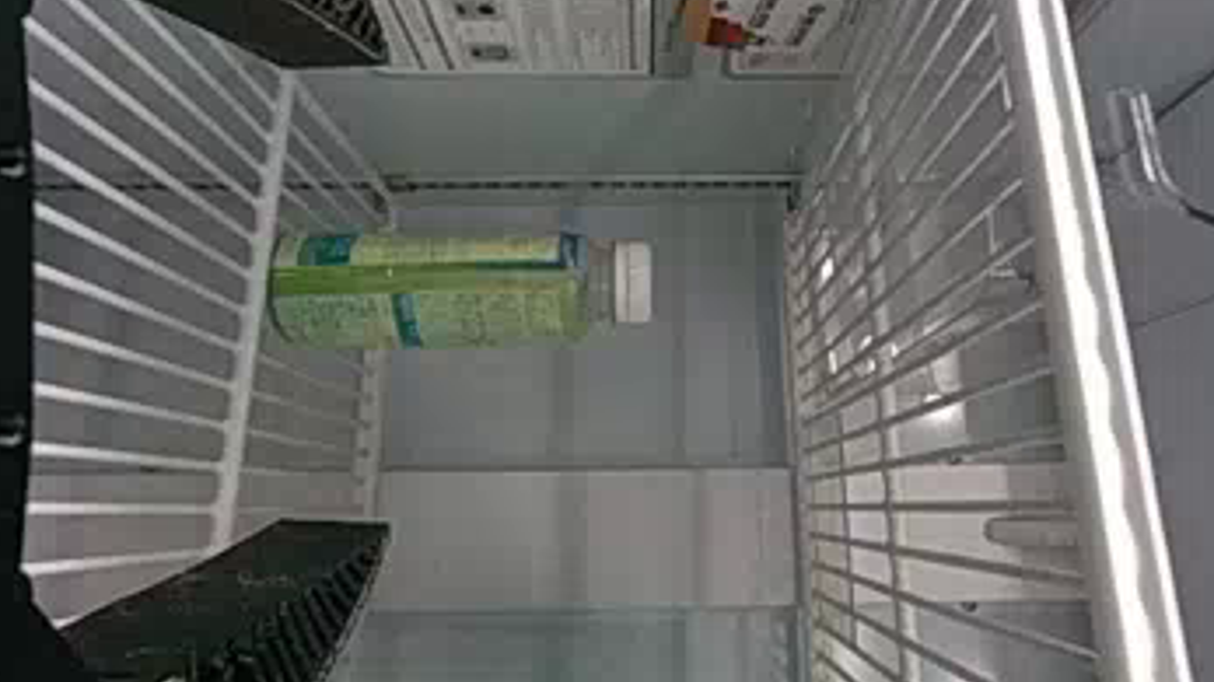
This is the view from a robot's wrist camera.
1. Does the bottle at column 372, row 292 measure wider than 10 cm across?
No
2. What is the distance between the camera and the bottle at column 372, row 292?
Approximately 13.7 in.
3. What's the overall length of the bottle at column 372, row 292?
6.8 in.
